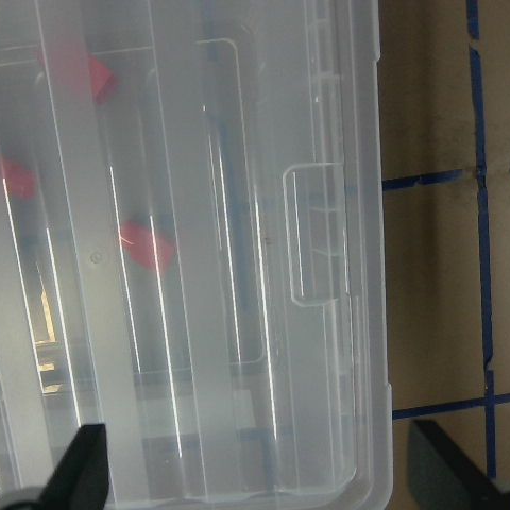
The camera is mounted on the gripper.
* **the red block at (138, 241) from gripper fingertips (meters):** 0.255
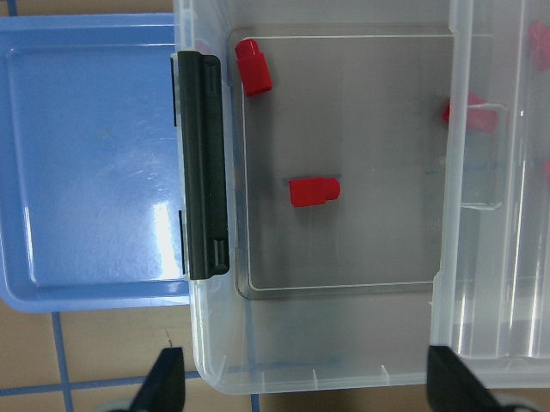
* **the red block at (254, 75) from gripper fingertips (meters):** 0.348
